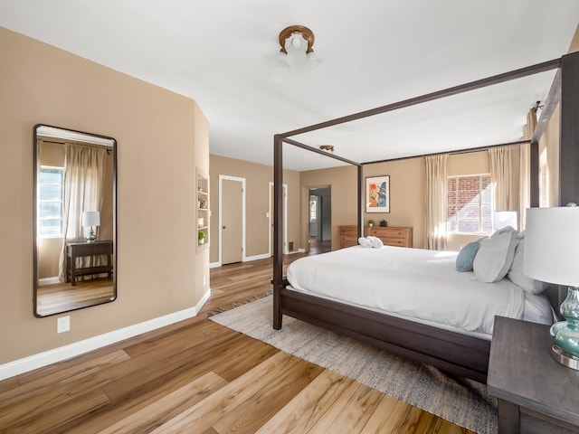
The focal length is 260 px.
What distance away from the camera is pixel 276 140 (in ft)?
8.84

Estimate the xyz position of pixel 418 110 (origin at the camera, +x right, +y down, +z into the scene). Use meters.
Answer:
(1.63, -1.34, 3.29)

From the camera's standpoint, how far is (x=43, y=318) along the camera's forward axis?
209 cm

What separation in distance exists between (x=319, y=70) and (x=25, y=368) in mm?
3447

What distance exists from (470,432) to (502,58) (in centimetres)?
276

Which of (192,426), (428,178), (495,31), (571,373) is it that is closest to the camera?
(571,373)

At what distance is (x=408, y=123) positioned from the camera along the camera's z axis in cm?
374

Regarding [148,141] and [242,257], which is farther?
[242,257]

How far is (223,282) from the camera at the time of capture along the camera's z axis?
4527 millimetres

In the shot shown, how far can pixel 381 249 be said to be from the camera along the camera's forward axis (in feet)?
11.9

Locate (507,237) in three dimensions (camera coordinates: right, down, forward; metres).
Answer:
(1.60, 0.15, 1.90)

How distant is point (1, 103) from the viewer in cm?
189

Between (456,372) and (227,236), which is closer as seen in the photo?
(456,372)

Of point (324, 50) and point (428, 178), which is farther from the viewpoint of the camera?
point (428, 178)

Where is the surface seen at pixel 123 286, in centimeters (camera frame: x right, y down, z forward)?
(-162, 68, 254)

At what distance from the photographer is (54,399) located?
1.74 meters

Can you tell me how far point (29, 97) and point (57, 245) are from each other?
118 centimetres

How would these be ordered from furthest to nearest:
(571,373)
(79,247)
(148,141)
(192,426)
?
1. (148,141)
2. (79,247)
3. (192,426)
4. (571,373)

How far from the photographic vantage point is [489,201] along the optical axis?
5156 mm

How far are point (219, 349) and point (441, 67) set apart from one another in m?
3.24

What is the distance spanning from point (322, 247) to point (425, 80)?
694 centimetres

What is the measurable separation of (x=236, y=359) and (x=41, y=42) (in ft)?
9.80

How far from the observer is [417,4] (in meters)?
1.63
